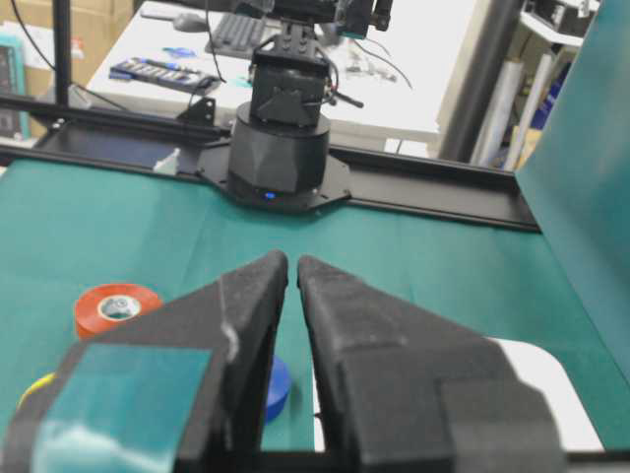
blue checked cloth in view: no
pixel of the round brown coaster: round brown coaster not found
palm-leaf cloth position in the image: palm-leaf cloth not found
